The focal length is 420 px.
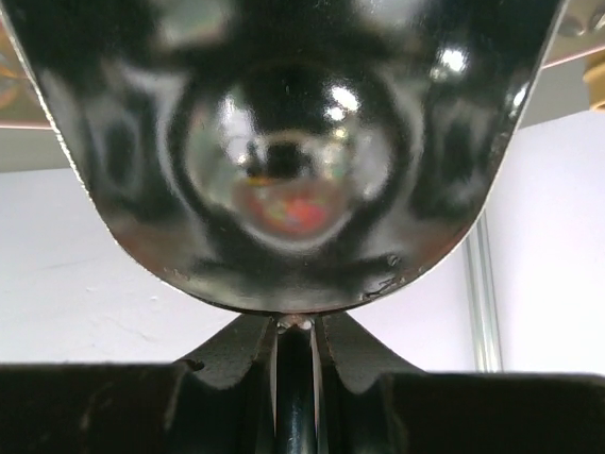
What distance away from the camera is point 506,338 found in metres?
0.666

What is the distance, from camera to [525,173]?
599 millimetres

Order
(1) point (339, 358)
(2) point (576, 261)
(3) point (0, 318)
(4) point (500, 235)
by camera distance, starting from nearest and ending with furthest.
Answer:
1. (1) point (339, 358)
2. (3) point (0, 318)
3. (2) point (576, 261)
4. (4) point (500, 235)

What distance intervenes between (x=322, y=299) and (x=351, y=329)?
0.013 metres

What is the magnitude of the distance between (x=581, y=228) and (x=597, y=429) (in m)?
0.601

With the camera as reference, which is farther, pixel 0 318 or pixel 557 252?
pixel 557 252

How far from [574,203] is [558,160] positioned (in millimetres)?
62

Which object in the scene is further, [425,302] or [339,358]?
[425,302]

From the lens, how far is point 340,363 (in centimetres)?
7.3

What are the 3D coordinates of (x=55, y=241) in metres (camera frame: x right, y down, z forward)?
(-0.287, 0.017, 0.485)

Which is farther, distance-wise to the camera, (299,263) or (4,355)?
(4,355)

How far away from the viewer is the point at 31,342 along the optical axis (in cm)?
47.6

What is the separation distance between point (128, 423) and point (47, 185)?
1.757 ft

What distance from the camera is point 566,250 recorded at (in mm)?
552

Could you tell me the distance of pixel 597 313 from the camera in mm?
521

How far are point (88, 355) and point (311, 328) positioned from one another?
492 millimetres

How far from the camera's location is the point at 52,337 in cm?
48.3

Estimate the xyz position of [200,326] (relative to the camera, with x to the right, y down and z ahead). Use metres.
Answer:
(-0.131, 0.129, 0.539)

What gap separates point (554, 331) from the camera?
1.906 feet

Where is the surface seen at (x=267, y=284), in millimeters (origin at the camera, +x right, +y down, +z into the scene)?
(-7, 12, 84)

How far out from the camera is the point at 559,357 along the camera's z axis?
0.577 metres

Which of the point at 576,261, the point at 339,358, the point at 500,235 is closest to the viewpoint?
the point at 339,358

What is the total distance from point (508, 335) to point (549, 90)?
43.0cm
